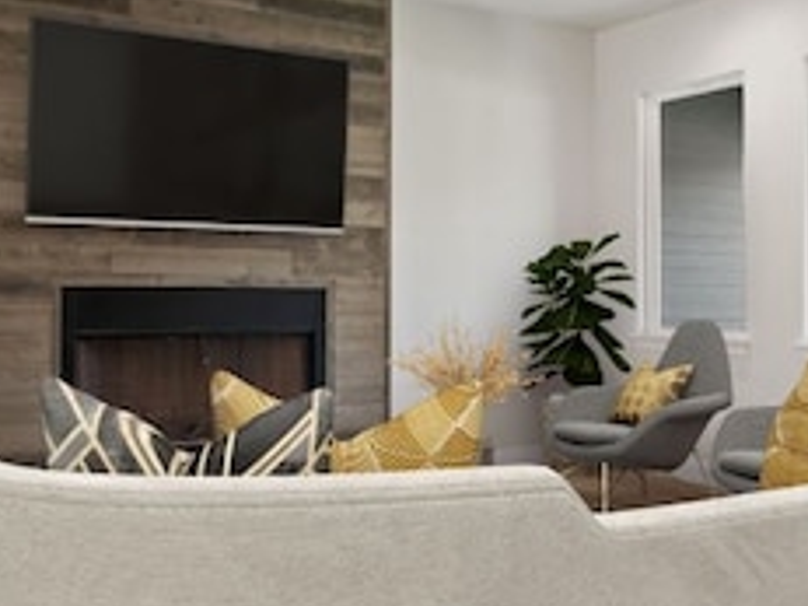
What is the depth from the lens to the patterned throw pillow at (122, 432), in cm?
181.6
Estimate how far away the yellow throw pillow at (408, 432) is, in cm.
188.8
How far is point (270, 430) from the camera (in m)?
1.89
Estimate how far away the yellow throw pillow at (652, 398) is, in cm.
519.1
